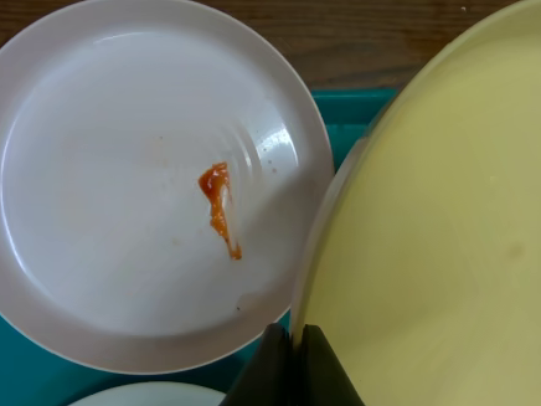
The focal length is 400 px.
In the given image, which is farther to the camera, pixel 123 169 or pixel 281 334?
pixel 123 169

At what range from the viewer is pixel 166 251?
221 millimetres

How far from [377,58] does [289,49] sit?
0.05 meters

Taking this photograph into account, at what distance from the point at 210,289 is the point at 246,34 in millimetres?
132

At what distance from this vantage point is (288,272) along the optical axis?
0.721ft

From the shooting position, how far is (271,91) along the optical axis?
0.676 ft

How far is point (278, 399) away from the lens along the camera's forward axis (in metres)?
0.07

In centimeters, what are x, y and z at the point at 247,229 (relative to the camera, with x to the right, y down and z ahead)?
(-1.2, 1.4, 22.1)

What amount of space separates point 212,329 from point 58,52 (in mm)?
160

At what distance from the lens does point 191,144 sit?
0.22 m

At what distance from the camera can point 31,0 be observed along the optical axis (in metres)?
0.24

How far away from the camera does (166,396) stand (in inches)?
8.19

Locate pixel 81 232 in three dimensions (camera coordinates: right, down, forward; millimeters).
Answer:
(-101, 16, 221)

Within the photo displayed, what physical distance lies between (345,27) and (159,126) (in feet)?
0.41

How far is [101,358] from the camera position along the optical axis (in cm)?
20.8

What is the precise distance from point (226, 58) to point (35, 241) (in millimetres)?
138

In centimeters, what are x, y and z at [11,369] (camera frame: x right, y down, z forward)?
(-13.8, 8.9, 22.2)

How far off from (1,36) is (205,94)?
12.7 cm

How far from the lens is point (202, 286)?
8.70 inches

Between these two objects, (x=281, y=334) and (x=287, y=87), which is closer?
(x=281, y=334)
